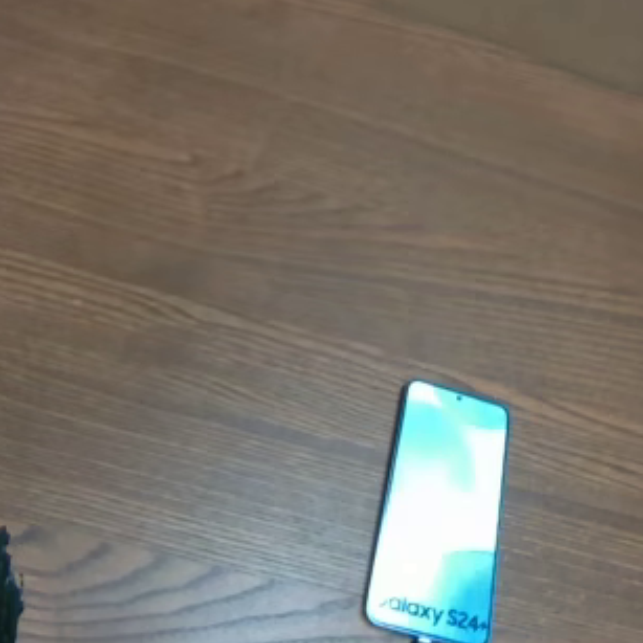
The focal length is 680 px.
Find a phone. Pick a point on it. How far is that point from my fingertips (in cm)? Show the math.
Where the fingertips would meet: at (336, 575), depth ≈ 9.5 cm
Phone: at (436, 543), depth ≈ 41.1 cm
Ahead = object depth − fingertip depth = 41.1 − 9.5 = 31.6 cm
Right of the fingertips ≈ 5.7 cm
Down from the fingertips ≈ 9.3 cm
Distance = √(ahead² + right² + down²) = √(31.6² + 5.7² + 9.3²) = 33.4 cm
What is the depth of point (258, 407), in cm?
43.0
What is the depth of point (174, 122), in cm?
52.2
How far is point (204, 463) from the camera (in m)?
0.405
